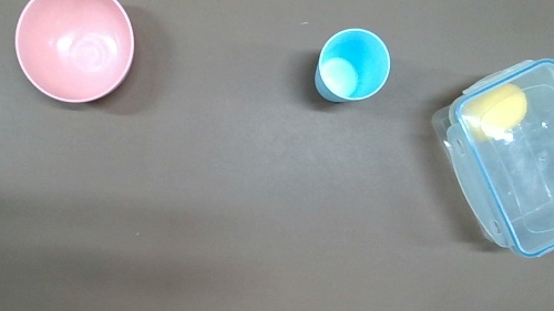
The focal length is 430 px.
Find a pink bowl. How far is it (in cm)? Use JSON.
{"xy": [74, 41], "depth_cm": 52.3}
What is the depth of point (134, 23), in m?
0.536
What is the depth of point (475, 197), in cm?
50.1
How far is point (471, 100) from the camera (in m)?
0.478
